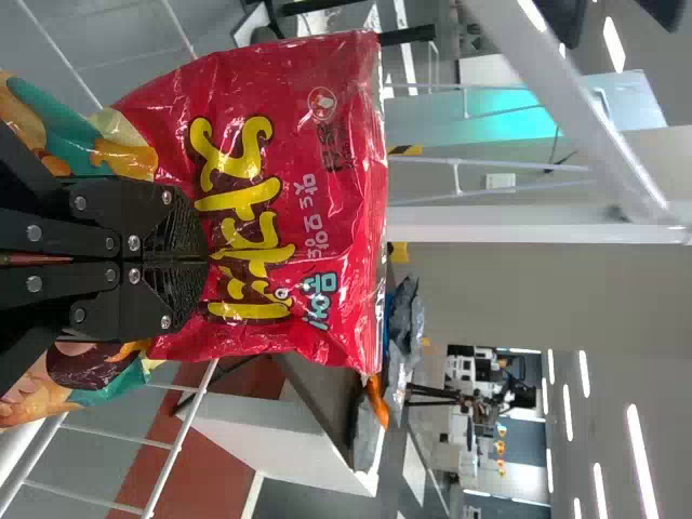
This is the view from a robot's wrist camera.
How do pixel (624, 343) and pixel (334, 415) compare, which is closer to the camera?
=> Pixel (334, 415).
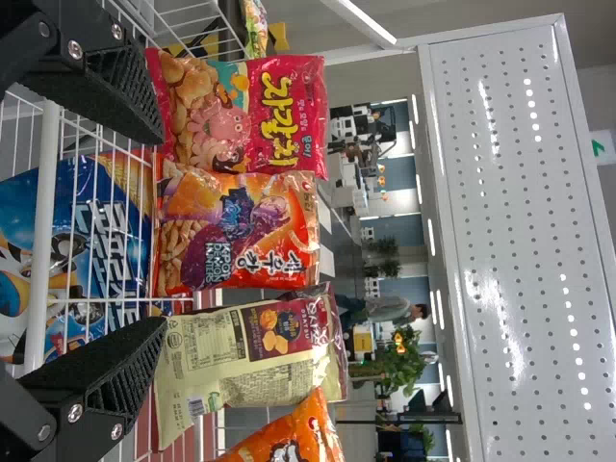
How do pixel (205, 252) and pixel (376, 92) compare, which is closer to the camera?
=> Pixel (205, 252).
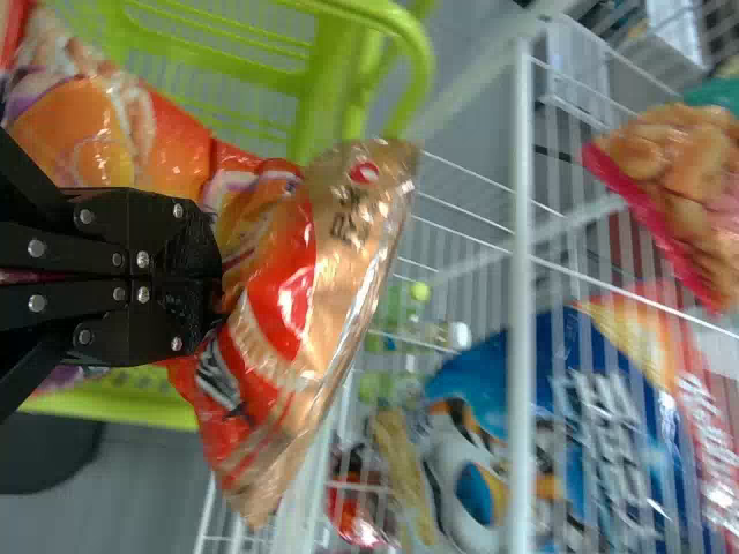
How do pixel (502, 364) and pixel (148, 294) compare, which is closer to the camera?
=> Pixel (148, 294).
